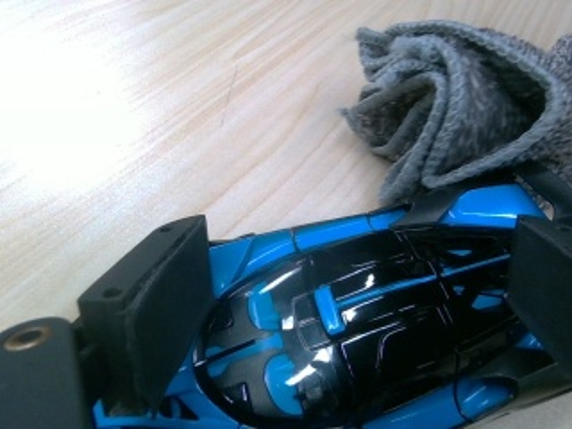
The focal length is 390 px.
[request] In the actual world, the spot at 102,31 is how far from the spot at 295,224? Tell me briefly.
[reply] About 15.6cm.
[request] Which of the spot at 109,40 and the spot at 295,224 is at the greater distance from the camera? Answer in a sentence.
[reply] My answer is the spot at 109,40.
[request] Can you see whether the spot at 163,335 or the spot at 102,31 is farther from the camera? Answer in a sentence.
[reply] The spot at 102,31 is the more distant one.
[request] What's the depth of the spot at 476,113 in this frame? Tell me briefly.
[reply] Somewhere near 11.2cm.
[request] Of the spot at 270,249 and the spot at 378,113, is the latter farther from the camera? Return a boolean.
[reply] True
